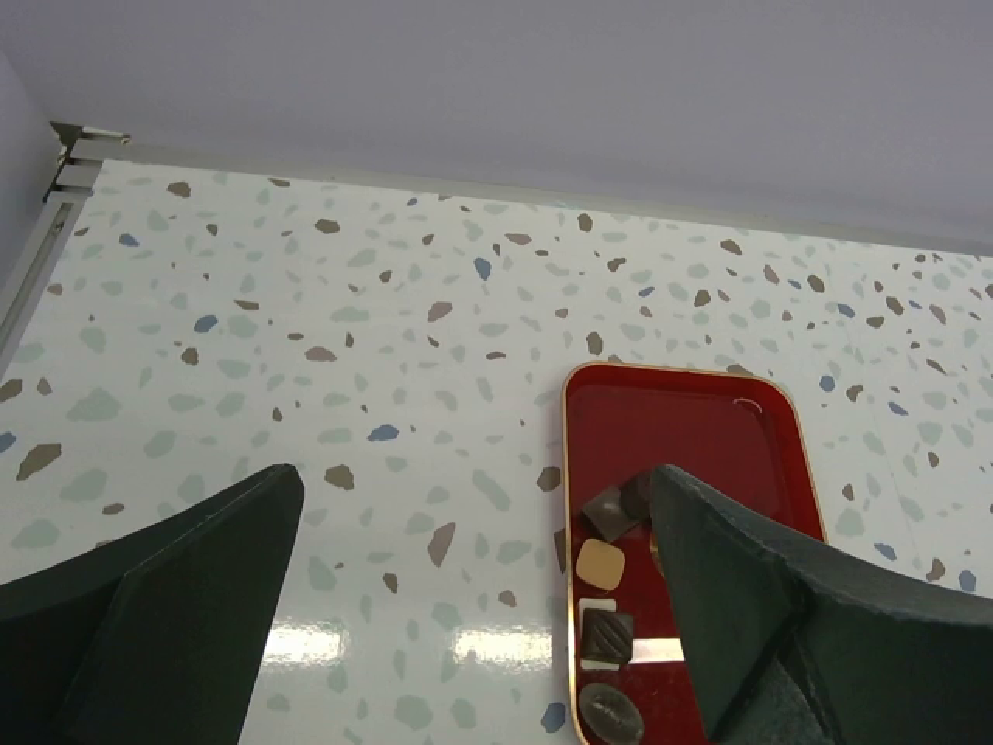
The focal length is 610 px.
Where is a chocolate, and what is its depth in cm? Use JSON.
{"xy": [608, 629], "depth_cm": 31.9}
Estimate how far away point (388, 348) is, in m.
0.419
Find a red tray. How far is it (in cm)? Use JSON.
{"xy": [725, 427], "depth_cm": 42.8}
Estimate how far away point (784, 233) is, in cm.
53.5
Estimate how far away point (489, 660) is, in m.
0.333
